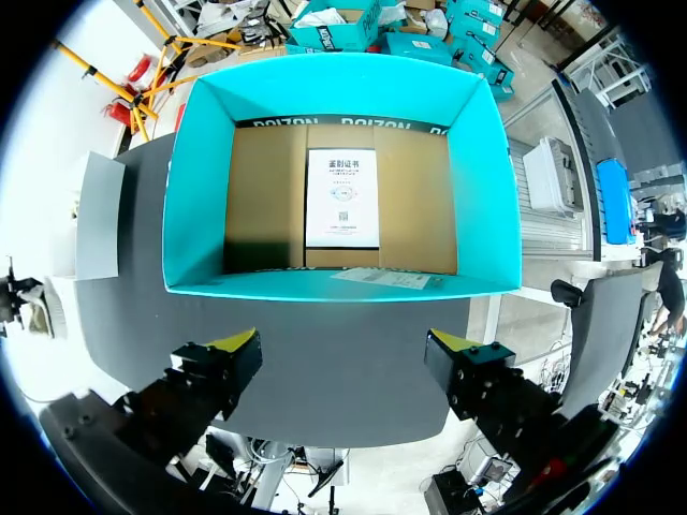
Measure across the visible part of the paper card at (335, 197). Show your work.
Actual size ≈ 11.0 cm
Edges: (307, 197), (377, 197)
Apparent size = 377 − 307 = 70 px
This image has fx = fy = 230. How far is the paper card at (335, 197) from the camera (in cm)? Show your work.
Depth = focal length × actual size / apparent size = 230 × 11.0 / 70 = 36.1 cm
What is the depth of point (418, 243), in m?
0.35
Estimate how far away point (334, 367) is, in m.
0.35
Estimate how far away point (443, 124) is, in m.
0.31
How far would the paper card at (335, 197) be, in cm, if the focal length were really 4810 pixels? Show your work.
Depth = focal length × actual size / apparent size = 4810 × 11.0 / 70 = 755.9 cm
